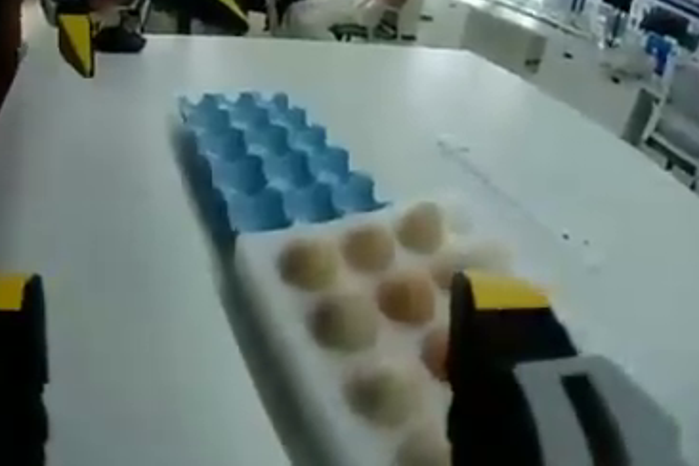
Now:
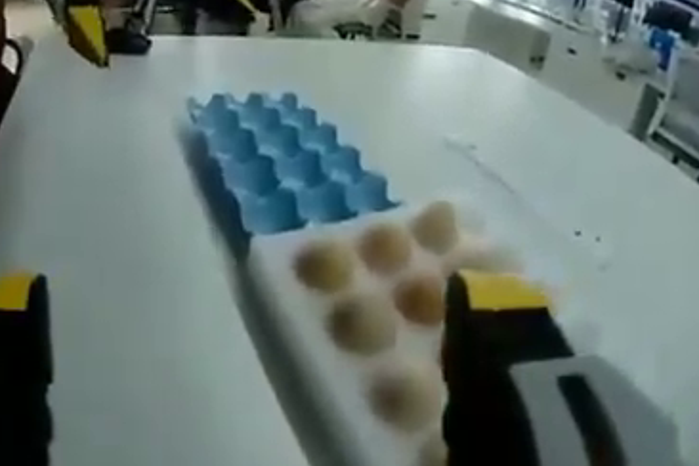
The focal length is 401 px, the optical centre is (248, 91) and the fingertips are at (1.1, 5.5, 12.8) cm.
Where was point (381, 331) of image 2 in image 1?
[360, 329]
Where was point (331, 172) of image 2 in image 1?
[319, 173]
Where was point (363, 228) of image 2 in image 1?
[348, 227]
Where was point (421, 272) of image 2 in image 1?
[404, 271]
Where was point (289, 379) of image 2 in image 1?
[271, 376]
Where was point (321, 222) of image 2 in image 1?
[308, 222]
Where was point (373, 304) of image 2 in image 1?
[354, 302]
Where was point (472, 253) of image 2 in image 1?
[458, 254]
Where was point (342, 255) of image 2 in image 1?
[326, 254]
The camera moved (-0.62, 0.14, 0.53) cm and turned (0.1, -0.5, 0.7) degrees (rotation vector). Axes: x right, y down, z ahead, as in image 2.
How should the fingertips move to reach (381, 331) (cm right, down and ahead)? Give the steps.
Match in image 1: (360, 329)
Lens distortion: too large to triangulate
Depth by eye ≈ 19.0 cm
Right of the camera ≈ 7.6 cm
Down from the camera ≈ 13.7 cm
Offset = (right, down, depth) - fingertips = (7.6, 13.7, 19.0) - (1.1, 5.5, 12.8) = (6.5, 8.2, 6.2) cm
Is that point where the fingertips would close? no
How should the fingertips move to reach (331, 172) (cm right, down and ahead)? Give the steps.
Match in image 1: (319, 173)
Lens distortion: small
Without the rotation = (319, 173) rotated by (-0.1, 0.5, -0.7) degrees = (324, 173)
Shift in x = 324 - 331 = -7 px, too small to triangulate
Depth by eye ≈ 35.1 cm
Right of the camera ≈ 7.5 cm
Down from the camera ≈ 7.4 cm
Offset = (right, down, depth) - fingertips = (7.5, 7.4, 35.1) - (1.1, 5.5, 12.8) = (6.4, 1.9, 22.3) cm
Is that point where the fingertips would close? no
